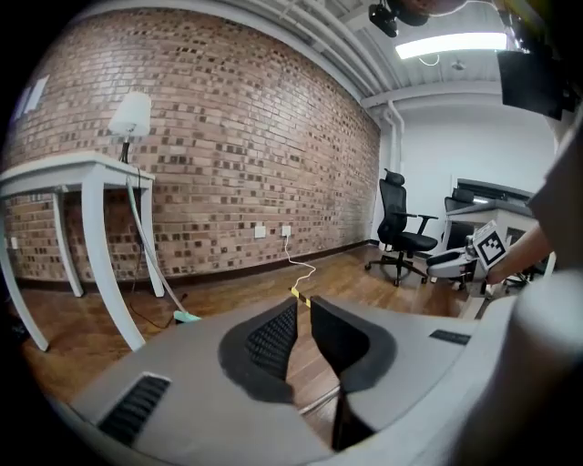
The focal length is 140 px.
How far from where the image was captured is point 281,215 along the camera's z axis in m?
1.143

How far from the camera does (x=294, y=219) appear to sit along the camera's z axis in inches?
48.62

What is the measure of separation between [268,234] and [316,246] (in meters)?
0.613

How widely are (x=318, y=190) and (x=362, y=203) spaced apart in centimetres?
98.2

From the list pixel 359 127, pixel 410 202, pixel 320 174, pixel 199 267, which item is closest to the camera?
pixel 199 267

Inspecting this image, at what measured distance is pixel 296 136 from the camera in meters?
1.061

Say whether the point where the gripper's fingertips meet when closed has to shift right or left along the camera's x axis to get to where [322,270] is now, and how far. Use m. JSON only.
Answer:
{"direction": "right", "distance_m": 0.225}

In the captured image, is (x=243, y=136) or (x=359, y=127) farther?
(x=359, y=127)

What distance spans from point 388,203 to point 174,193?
5.820ft

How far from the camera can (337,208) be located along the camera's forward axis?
159.9 cm

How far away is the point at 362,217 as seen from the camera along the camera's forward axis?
2031 millimetres

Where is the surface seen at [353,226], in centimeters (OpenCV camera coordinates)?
(82.2, -3.8, 192.2)

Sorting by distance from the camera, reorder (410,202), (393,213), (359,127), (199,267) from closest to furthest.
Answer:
1. (199,267)
2. (393,213)
3. (359,127)
4. (410,202)

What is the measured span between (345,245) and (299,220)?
957mm

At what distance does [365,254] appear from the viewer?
5.927ft

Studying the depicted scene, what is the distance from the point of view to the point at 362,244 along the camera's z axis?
7.258 ft

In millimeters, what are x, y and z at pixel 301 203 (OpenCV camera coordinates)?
(32, -234, 1243)

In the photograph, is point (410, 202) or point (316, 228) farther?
point (410, 202)

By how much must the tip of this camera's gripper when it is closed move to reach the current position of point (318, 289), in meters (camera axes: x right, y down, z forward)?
(0.145, 0.399, 0.846)

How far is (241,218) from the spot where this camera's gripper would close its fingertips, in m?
0.935

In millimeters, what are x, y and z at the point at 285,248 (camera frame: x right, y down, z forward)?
(-110, 184, 1238)

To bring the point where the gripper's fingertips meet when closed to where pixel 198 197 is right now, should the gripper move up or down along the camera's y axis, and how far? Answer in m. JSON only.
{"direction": "up", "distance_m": 0.246}

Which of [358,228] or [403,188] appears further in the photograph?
[358,228]

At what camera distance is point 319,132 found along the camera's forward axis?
47.28 inches

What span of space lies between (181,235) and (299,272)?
955 mm

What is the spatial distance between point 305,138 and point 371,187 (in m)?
1.496

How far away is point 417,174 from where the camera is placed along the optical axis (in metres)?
1.626
